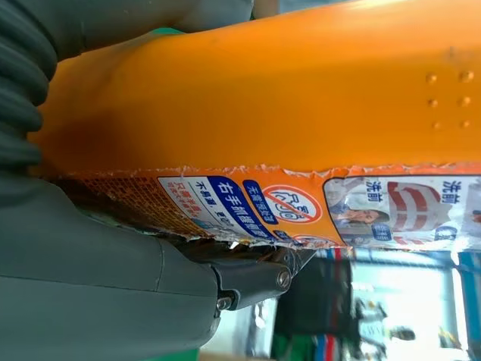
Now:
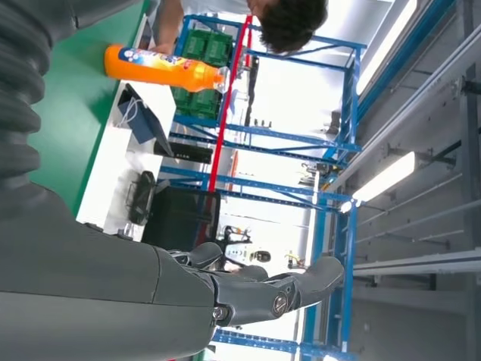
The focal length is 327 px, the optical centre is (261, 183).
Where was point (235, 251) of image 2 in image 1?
[371, 330]
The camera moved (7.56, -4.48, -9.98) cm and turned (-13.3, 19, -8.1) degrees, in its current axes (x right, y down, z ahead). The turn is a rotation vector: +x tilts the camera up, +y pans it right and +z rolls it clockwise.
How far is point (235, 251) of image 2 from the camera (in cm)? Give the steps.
Match in image 1: (371, 330)
Lens distortion: small
Corrected for the turn = (371, 330) rotated by (13.3, -19, 8.1) degrees = (241, 247)
Disparity in x = 241 − 235 = 6 px, too small to triangulate
Depth by eye ≈ 380.8 cm
